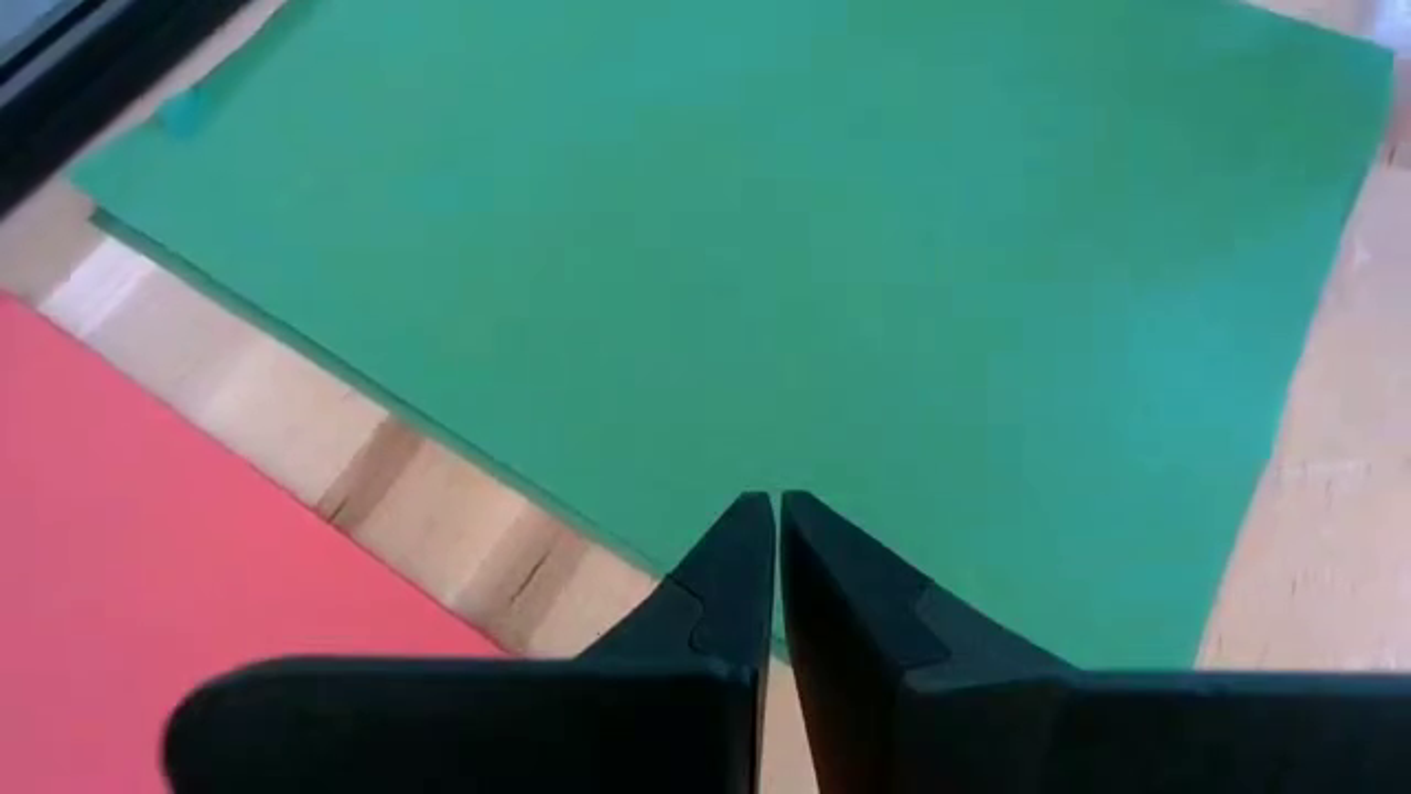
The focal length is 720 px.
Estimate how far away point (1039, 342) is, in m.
0.18
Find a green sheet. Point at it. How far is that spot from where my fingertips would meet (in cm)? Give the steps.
Where the fingertips would meet: pixel (777, 529), depth ≈ 11.0 cm
Green sheet: pixel (885, 252), depth ≈ 19.4 cm
Ahead = object depth − fingertip depth = 19.4 − 11.0 = 8.4 cm
Right of the fingertips ≈ 3.7 cm
Down from the fingertips ≈ -6.0 cm
Total distance = √(ahead² + right² + down²) = √(8.4² + 3.7² + (-6.0)²) = 11.0 cm
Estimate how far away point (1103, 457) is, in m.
0.17
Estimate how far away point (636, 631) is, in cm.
6.3
